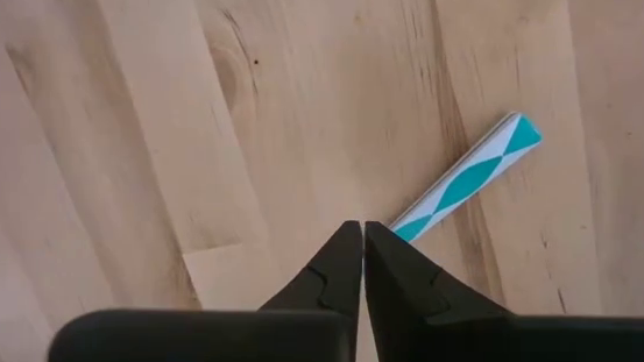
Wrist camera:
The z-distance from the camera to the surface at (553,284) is 0.165 metres.
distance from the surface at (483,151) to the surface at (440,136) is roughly 0.019 metres
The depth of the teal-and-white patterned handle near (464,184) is 0.148 metres.
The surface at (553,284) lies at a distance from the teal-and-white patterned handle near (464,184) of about 0.066 metres.
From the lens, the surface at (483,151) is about 0.144 metres away.
